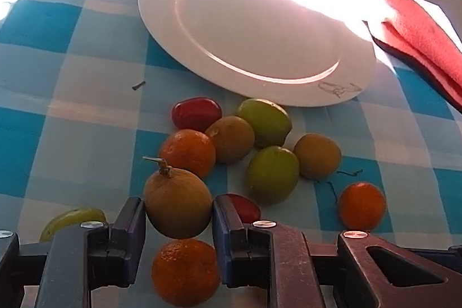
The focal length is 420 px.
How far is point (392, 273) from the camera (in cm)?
8.1
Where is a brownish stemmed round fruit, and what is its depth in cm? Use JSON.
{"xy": [177, 201], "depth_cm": 14.7}
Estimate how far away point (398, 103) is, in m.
0.330
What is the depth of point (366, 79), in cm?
31.0
